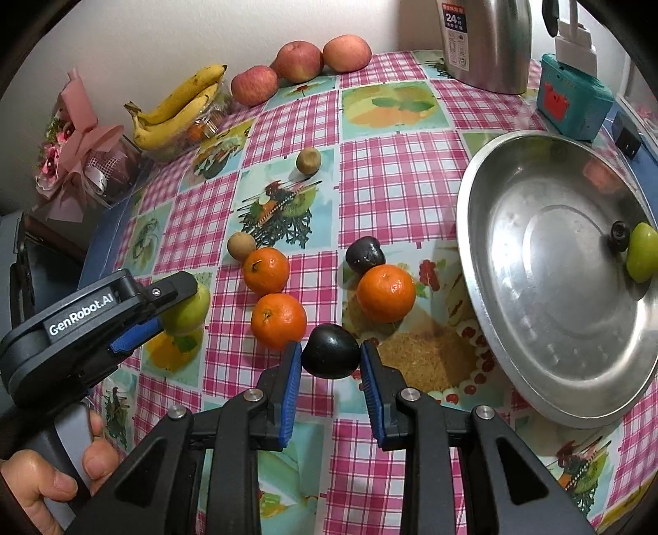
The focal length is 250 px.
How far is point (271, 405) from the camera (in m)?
0.075
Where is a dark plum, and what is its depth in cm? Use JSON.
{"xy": [329, 356], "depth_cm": 11.1}
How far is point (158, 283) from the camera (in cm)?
12.7
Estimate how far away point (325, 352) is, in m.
0.111
